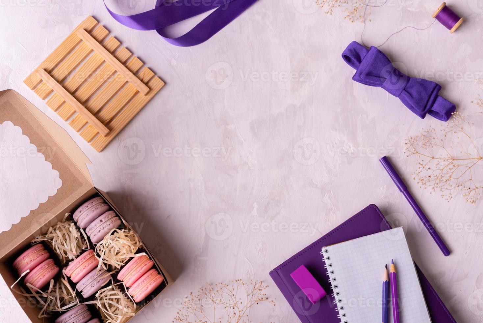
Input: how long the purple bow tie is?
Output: 6.2 in
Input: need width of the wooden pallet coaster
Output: 4.9 in
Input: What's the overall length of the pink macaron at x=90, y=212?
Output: 1.7 in
